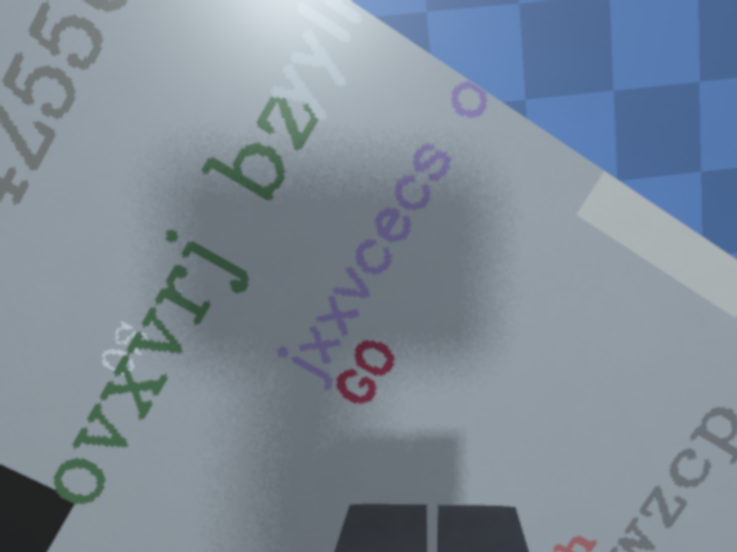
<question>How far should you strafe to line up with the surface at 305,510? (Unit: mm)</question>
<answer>17 millimeters to the left</answer>
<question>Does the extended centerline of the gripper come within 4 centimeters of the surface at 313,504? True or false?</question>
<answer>True</answer>
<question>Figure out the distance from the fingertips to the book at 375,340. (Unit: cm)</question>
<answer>~3 centimeters</answer>
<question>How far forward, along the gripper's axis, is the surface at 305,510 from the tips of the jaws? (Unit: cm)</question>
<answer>~3 centimeters</answer>
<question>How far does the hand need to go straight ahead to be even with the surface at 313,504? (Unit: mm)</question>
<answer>~28 millimeters</answer>
